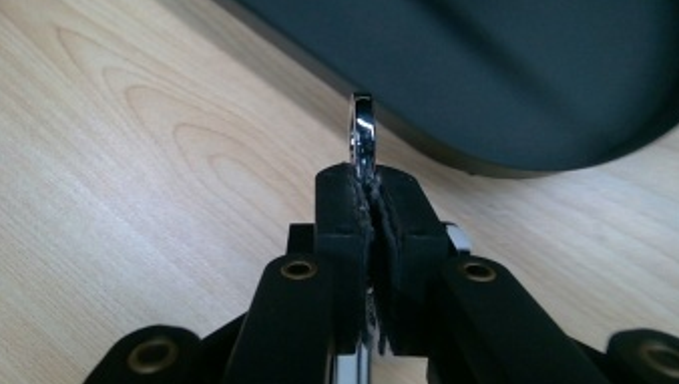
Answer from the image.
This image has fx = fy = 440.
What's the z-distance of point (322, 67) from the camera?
I'd estimate 6.6 in.
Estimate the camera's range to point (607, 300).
7.2 in from the camera.
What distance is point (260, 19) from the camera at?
6.4 in, roughly.
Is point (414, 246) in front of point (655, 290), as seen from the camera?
yes
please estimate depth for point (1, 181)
Roughly 7.6 in.
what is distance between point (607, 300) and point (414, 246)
Approximately 5.8 in.
